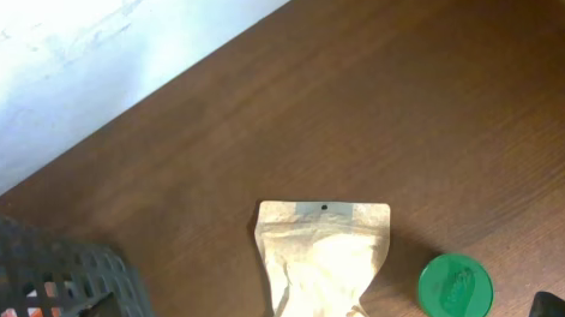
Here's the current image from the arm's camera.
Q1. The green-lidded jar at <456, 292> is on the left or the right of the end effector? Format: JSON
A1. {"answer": "right"}

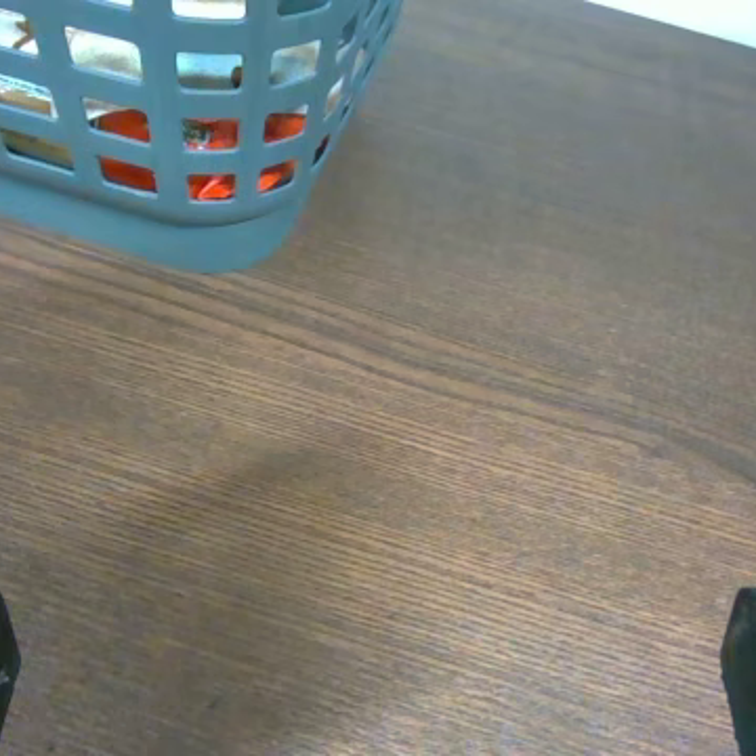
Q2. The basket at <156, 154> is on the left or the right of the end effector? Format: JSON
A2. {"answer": "left"}

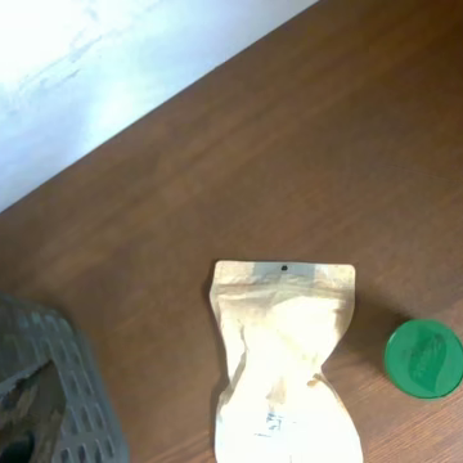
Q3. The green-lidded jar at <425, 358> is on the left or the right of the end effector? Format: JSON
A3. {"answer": "right"}

